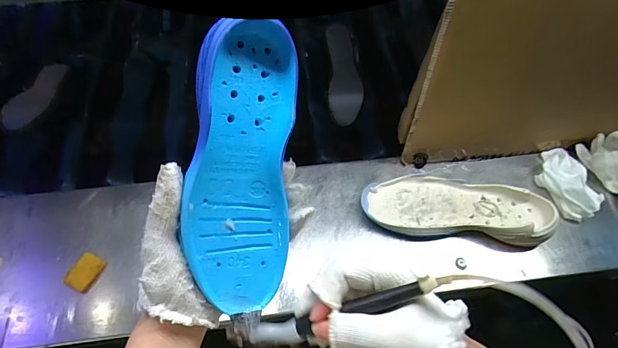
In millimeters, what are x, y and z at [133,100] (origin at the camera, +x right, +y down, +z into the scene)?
(-384, -161, 831)

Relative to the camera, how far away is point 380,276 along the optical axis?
0.276m

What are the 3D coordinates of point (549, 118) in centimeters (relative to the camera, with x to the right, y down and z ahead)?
(39.5, -9.1, 62.3)

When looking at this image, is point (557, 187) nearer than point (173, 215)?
No

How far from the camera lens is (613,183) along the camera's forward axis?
24.86 inches

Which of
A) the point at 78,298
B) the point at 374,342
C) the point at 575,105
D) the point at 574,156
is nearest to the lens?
the point at 374,342

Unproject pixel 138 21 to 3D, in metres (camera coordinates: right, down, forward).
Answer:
(-0.429, -0.385, 0.959)

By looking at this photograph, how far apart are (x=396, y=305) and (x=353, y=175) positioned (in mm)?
390

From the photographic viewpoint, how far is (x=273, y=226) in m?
0.333

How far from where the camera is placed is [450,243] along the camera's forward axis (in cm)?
57.9

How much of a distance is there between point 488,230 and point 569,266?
128 mm

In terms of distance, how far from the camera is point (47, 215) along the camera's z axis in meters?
0.605

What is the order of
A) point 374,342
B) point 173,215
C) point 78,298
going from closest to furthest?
point 374,342 → point 173,215 → point 78,298

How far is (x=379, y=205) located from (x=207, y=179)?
1.175 feet

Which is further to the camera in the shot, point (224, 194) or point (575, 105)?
point (575, 105)

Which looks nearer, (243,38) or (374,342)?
(374,342)

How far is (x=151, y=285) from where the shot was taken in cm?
29.0

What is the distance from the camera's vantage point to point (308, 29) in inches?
36.35

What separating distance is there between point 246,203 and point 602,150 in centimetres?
65.7

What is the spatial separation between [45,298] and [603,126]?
0.917m

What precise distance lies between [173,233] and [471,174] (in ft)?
1.734

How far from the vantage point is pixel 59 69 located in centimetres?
76.9

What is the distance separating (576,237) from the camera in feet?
1.944
